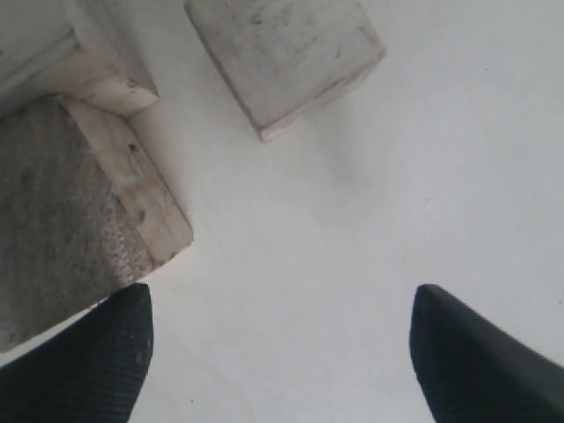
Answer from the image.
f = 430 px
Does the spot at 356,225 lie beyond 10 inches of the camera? no
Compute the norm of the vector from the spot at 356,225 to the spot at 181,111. 3.1 inches
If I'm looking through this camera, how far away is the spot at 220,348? 6.5 inches
